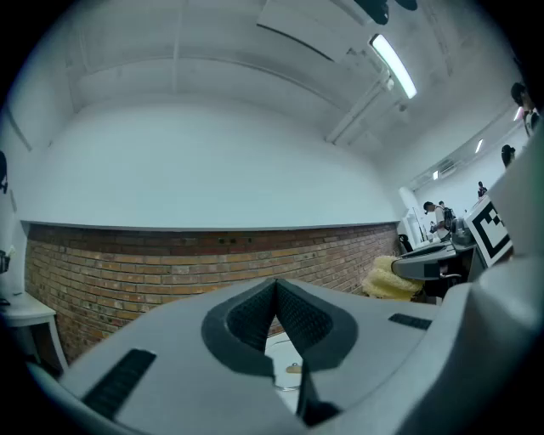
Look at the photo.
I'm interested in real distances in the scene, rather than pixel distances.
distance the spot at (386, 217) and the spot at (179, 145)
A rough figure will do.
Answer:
283 centimetres.
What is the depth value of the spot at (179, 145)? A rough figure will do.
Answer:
75 centimetres.
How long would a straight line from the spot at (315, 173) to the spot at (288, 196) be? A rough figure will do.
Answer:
51 centimetres.
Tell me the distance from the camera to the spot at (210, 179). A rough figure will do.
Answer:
77 centimetres.
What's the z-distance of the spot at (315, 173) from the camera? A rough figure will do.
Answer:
126 centimetres.
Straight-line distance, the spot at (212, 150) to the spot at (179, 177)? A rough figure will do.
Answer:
32 centimetres.
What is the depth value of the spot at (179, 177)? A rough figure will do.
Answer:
69 centimetres.
